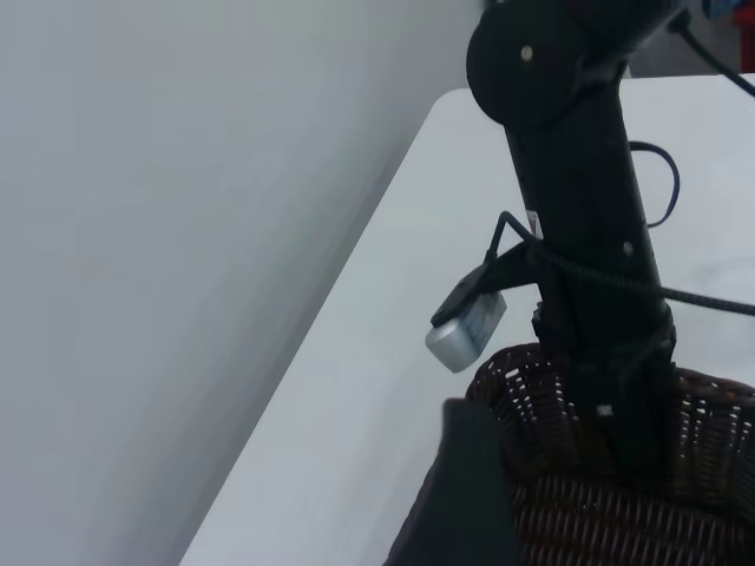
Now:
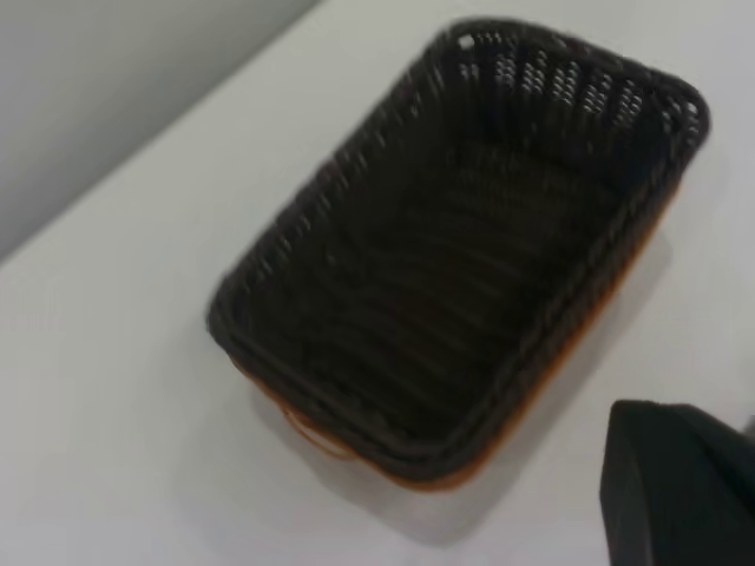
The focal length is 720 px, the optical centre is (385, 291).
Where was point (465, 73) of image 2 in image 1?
[505, 411]
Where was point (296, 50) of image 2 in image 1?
[312, 394]
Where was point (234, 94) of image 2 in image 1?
[264, 468]
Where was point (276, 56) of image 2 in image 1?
[294, 407]
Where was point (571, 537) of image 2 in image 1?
out of view
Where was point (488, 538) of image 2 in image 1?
out of view
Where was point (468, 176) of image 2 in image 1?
[552, 514]
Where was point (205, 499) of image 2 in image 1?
out of view
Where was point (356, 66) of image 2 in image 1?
[379, 395]
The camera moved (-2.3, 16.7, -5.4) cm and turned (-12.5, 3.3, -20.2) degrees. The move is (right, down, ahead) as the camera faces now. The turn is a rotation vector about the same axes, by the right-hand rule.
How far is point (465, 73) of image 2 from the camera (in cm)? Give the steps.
Match in image 1: (505, 411)
Lens distortion: small
With the camera's turn undone = (505, 411) rotated by (12.5, -3.3, 20.2) degrees = (441, 282)
Disparity in y = 282 - 73 = 209 px
Pixels from centre = 282 - 291 = -9 px
Depth = (focal length · move down - pixels from centre · move ahead) / disparity = (720 · 16.7 - (-9) · (-5.4)) / 209 = (12024 - 48.6) / 209 = 11975.4 / 209 = 57.3 cm
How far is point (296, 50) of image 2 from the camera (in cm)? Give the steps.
Match in image 1: (312, 394)
Lens distortion: small
With the camera's turn undone = (312, 394) rotated by (12.5, -3.3, 20.2) degrees = (267, 200)
Disparity in y = 200 - 50 = 150 px
Pixels from centre = 200 - 291 = -91 px
Depth = (focal length · move down - pixels from centre · move ahead) / disparity = (720 · 16.7 - (-91) · (-5.4)) / 150 = (12024 - 491.4) / 150 = 11532.6 / 150 = 76.9 cm
